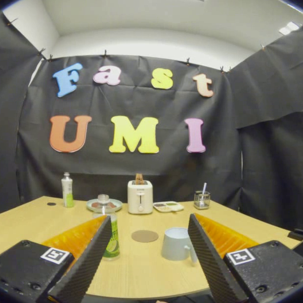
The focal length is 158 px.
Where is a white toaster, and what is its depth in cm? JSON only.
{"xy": [139, 197], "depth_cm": 74.2}
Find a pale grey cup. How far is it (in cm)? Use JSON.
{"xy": [175, 243], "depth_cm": 33.4}
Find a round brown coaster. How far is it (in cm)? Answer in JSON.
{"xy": [144, 236], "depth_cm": 48.9}
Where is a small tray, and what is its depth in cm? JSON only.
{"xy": [168, 206], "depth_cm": 84.0}
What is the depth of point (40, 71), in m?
0.915
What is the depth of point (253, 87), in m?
0.983
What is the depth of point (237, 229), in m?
0.473
